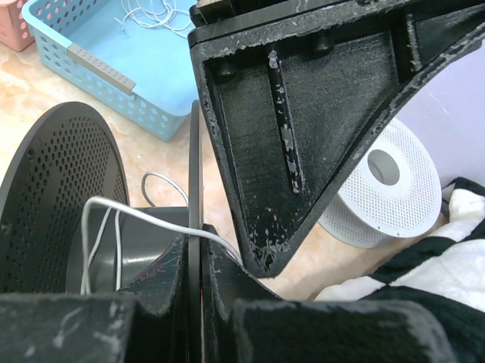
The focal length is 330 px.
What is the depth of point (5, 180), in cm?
13.0
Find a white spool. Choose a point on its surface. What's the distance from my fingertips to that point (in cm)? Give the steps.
Where the fingertips would meet: at (198, 233), depth ≈ 14.9 cm
White spool: at (385, 204), depth ≈ 43.2 cm
Forward = object depth - fingertip depth = 43.2 - 14.9 = 28.3 cm
Right of the fingertips ≈ 23.6 cm
Down from the fingertips ≈ 0.2 cm
Straight-line distance = sqrt(forward^2 + right^2 + down^2) = sqrt(28.3^2 + 23.6^2 + 0.2^2) = 36.8 cm
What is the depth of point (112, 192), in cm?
22.1
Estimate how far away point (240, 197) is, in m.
0.117
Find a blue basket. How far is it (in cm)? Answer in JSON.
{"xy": [104, 65], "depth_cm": 35.5}
